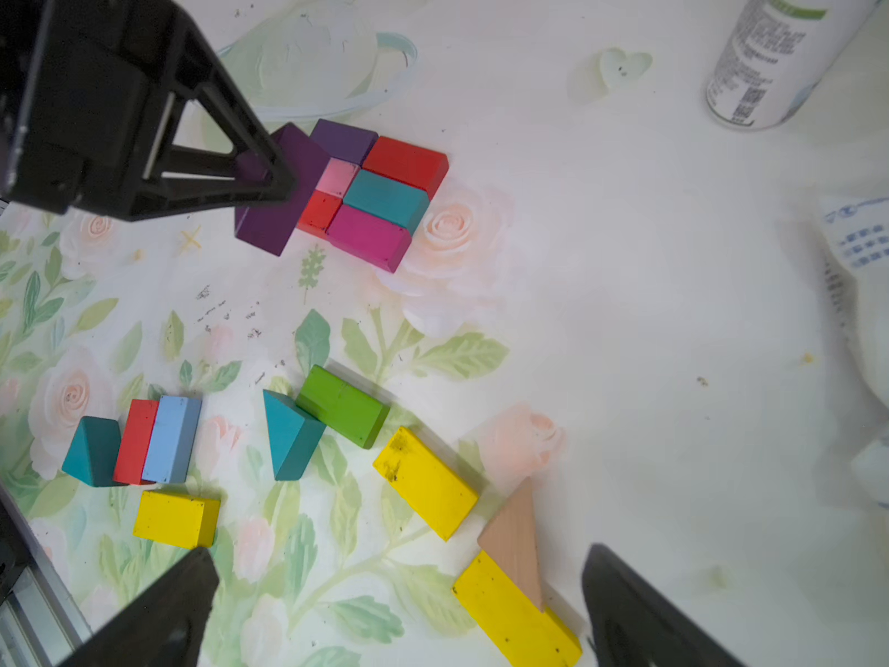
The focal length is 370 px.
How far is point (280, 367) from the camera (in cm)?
28.4
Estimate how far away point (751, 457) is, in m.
0.188
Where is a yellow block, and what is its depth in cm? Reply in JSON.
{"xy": [175, 519], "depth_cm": 26.4}
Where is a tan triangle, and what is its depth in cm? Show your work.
Pixel: (508, 536)
Endpoints: (482, 549), (536, 544)
Apparent span = √((536 − 482)² + (549 − 544)²) = 54 px
Physical span ≈ 2.6 cm
Distance = focal length × physical span ÷ apparent span = 370 × 2.6 ÷ 54 = 17.8 cm
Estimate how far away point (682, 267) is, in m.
0.218
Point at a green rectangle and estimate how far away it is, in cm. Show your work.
Pixel: (341, 406)
Endpoints: (303, 385), (379, 429)
Apparent span = √((379 − 303)² + (429 − 385)²) = 88 px
Physical span ≈ 6.1 cm
Distance = focal length × physical span ÷ apparent span = 370 × 6.1 ÷ 88 = 25.6 cm
